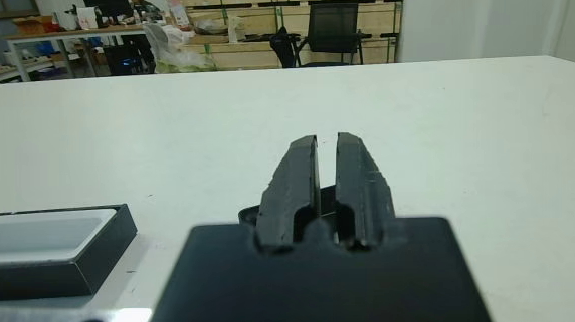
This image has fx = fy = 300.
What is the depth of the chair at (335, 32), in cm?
218.5
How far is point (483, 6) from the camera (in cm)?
234.1
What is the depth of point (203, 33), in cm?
260.8
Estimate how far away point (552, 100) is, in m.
0.38
